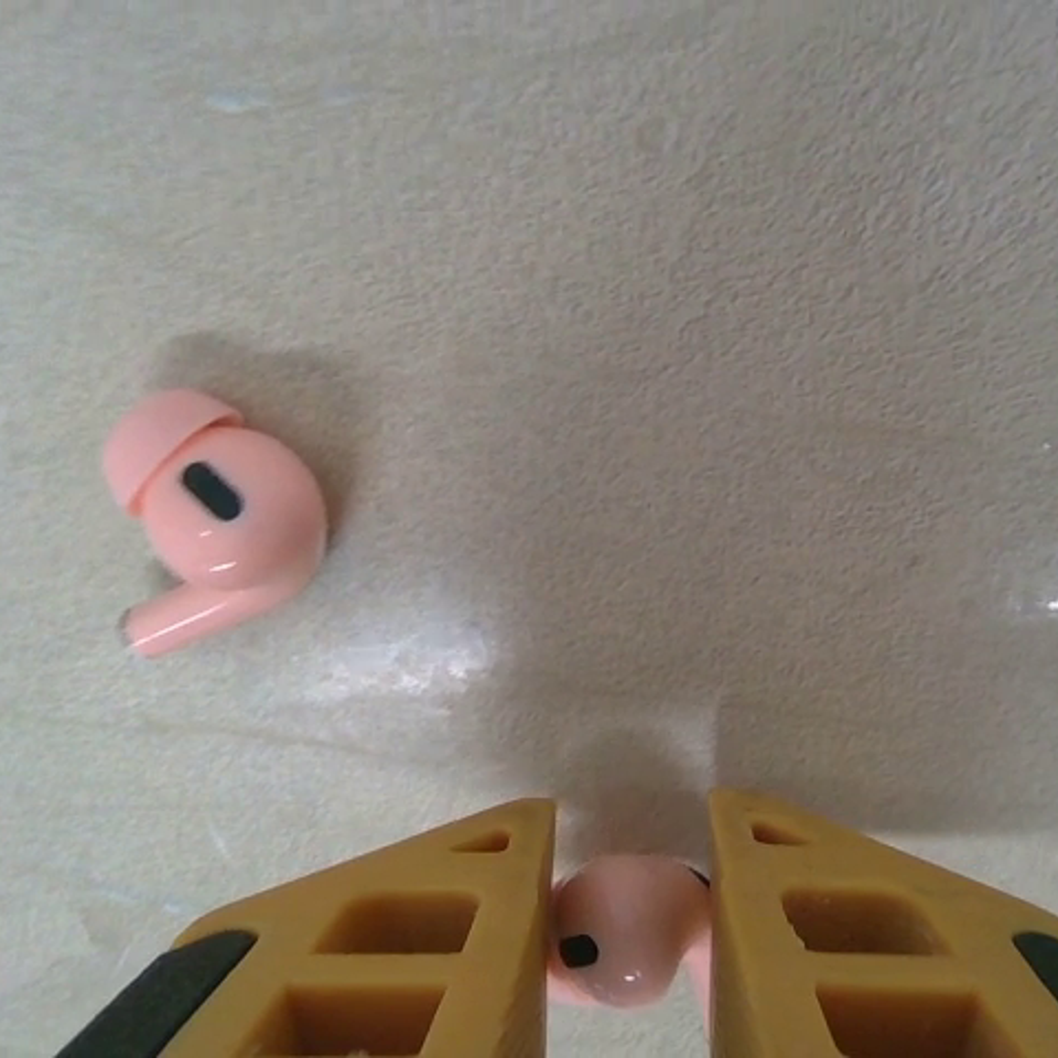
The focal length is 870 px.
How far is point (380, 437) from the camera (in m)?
0.085
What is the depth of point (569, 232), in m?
0.075
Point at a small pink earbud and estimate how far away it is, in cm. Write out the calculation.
Pixel: (629, 931)
Edge pixels: (627, 1008), (635, 856)
Apparent size = sqrt((635 - 627)^2 + (1008 - 856)^2) = 152 px
Actual size ≈ 1.5 cm
Distance from the camera = focal length * actual size / apparent size = 870 * 1.5 / 152 = 8.6 cm
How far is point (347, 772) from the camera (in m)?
0.104
